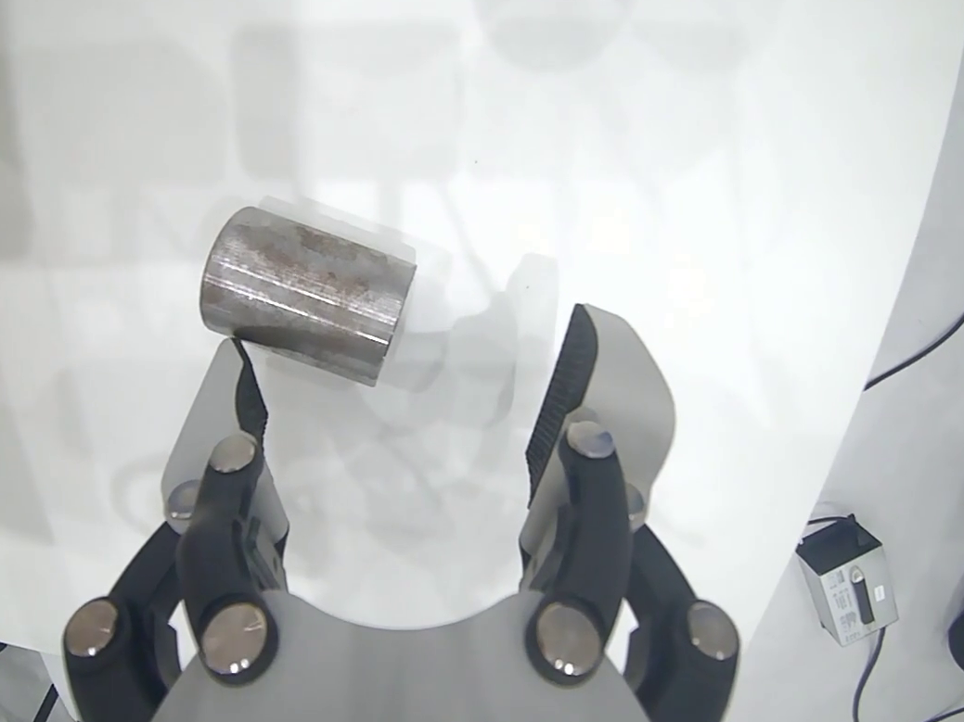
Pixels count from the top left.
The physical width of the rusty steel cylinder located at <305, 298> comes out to 3.5 centimeters.
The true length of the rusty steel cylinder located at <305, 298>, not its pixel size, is 5.2 centimeters.
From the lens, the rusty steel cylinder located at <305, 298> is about 11.7 centimeters away.
